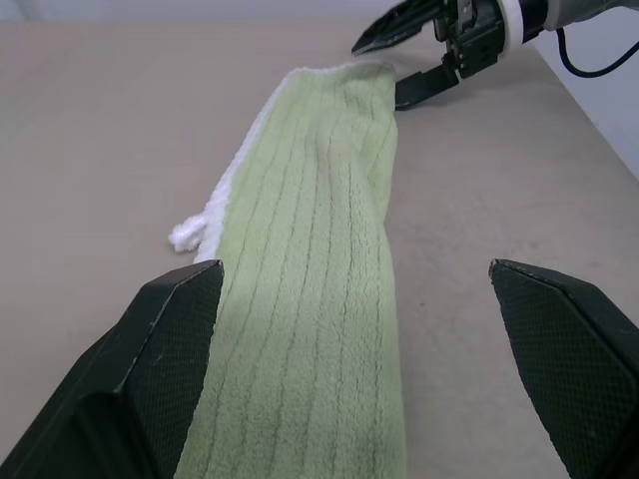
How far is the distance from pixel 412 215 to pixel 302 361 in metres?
0.125

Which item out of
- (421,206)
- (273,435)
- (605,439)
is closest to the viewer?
(605,439)

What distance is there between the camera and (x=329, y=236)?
213 millimetres

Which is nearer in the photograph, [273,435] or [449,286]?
[273,435]

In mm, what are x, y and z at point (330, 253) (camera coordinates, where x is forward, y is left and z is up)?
(203, -6, -7)

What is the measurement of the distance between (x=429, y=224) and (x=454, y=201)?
31mm

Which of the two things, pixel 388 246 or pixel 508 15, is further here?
pixel 508 15

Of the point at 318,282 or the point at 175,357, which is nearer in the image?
the point at 175,357

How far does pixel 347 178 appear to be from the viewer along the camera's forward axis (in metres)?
0.239

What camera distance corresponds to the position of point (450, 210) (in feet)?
0.820

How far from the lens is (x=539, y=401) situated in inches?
3.15

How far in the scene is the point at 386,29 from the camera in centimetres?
31.6

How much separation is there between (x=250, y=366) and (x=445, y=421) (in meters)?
0.081

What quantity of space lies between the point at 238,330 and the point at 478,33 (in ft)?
0.916

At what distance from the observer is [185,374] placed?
7.4cm

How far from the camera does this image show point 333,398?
15.0 cm

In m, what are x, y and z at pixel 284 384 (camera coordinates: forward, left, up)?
(0.152, 0.014, -0.056)

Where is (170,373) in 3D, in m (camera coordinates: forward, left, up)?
(0.068, 0.026, -0.023)

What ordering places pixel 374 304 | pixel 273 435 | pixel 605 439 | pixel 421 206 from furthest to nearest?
1. pixel 421 206
2. pixel 374 304
3. pixel 273 435
4. pixel 605 439

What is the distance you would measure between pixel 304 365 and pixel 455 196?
6.32 inches

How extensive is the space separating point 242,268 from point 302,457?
0.308ft

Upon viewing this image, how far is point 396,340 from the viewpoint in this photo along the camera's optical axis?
0.172 m

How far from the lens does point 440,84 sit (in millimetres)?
331
